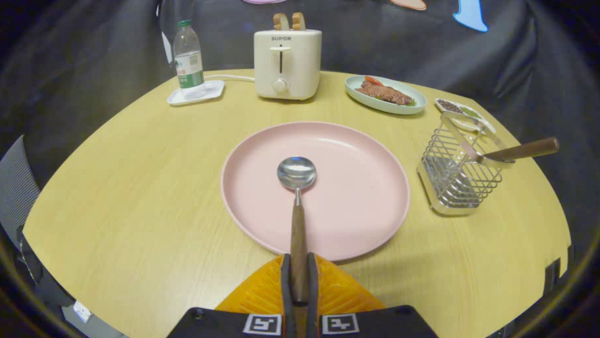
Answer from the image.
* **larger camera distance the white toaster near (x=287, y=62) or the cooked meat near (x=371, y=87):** the cooked meat
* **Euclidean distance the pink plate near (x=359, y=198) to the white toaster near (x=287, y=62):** 30.4 centimetres
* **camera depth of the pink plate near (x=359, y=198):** 23.4 centimetres
